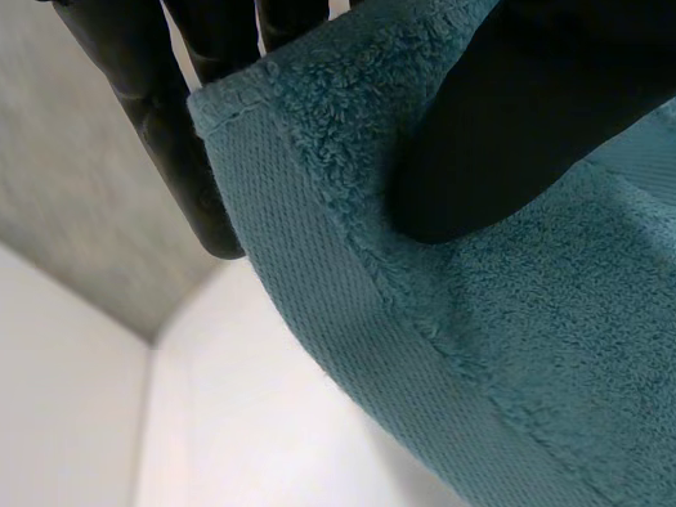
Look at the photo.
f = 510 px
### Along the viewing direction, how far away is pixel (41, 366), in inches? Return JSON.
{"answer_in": 18.3}

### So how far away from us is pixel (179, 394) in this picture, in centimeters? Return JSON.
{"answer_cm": 48.0}

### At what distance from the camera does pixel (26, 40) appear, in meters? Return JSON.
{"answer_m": 0.527}

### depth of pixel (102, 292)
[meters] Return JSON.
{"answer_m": 0.628}

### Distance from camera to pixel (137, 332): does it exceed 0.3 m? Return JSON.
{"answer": true}

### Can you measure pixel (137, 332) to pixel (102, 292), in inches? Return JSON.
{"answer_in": 2.5}

